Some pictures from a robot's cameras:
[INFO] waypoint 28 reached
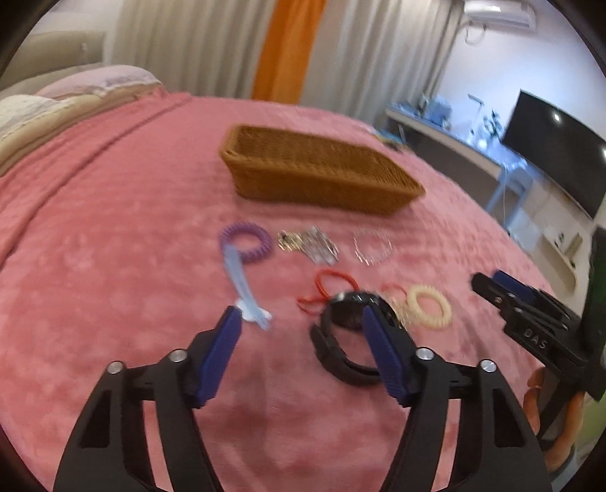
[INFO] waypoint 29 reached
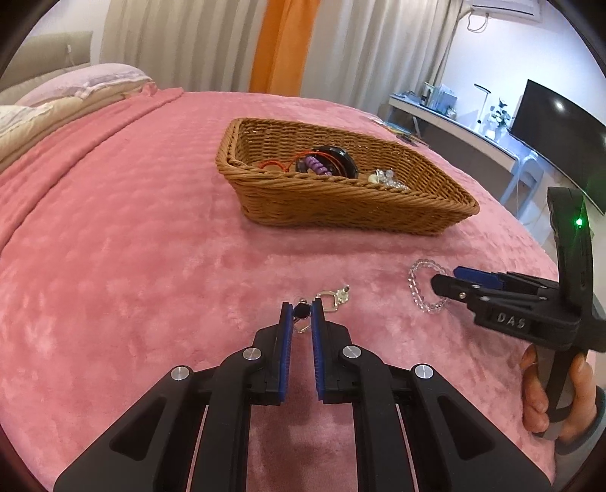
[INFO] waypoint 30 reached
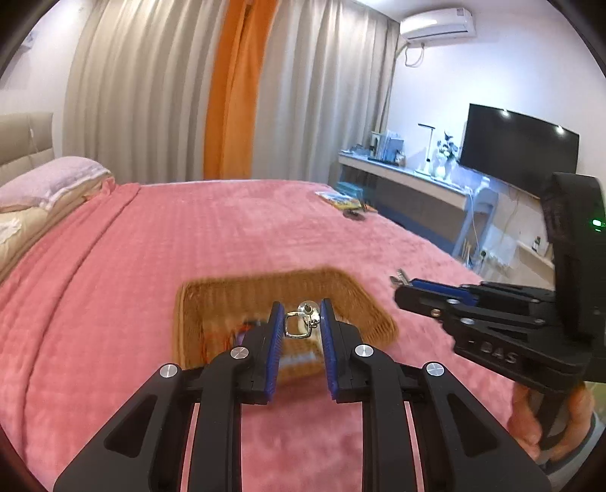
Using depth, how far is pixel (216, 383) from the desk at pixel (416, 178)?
1.60 m
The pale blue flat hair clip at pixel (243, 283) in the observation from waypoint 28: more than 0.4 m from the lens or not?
no
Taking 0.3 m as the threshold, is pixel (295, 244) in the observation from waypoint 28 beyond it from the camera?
no
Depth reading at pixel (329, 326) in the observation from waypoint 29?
0.10 m
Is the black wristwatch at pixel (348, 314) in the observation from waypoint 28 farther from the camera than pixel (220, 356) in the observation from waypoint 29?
yes
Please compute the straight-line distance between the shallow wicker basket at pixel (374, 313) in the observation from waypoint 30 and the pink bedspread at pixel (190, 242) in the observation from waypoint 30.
0.49 m
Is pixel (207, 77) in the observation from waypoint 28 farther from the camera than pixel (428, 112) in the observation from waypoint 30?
no
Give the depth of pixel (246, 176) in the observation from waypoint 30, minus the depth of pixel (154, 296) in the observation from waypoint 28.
1.79 m
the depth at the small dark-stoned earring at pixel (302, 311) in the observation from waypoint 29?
0.13 m
